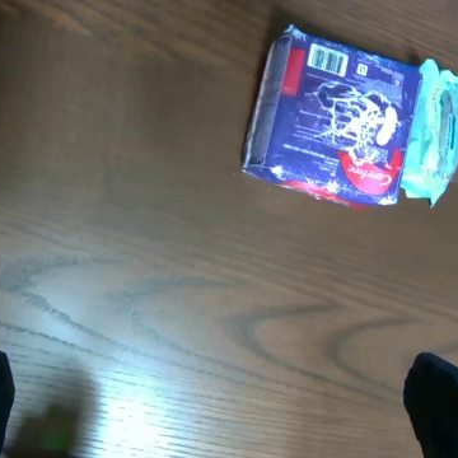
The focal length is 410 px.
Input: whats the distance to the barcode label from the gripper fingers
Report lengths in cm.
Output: 30.2
